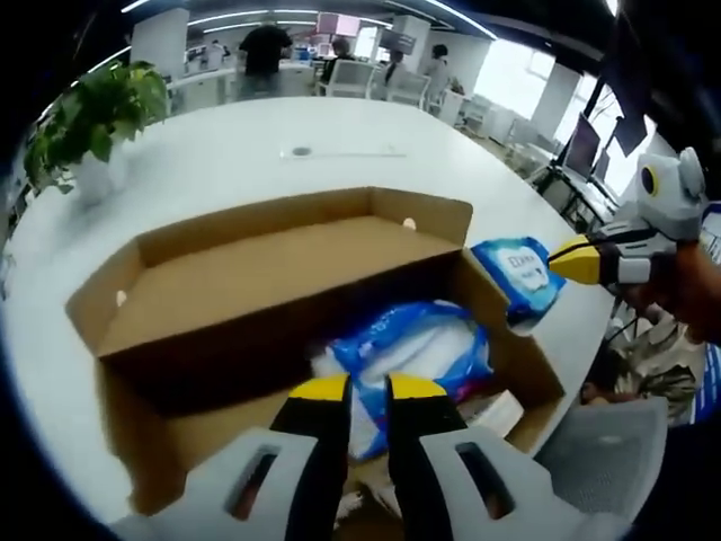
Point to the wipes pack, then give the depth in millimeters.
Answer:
(521,274), 267 millimeters

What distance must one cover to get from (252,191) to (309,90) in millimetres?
2781

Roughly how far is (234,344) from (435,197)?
0.687ft

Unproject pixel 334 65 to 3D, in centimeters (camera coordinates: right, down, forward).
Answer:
(-35.3, -201.7, 170.9)

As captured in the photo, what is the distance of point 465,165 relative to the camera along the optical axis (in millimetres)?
566

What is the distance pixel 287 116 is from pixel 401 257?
2.117ft

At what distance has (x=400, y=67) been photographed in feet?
7.212

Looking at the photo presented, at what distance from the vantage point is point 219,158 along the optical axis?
36.8 centimetres

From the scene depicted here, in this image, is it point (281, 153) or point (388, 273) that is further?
point (281, 153)

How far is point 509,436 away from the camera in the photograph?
0.385 feet

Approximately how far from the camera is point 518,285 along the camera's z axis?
25.0cm

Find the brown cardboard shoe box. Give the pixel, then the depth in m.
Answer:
(282, 271), 0.163 m

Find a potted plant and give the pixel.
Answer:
[85,118]

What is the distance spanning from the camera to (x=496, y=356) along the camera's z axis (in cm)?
16.9

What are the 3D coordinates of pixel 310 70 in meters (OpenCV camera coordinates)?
(-0.691, -2.314, 1.997)

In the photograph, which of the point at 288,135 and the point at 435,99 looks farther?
the point at 435,99

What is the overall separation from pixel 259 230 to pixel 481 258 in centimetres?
26.3

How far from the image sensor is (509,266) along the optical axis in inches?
10.65

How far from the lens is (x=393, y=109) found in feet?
2.738
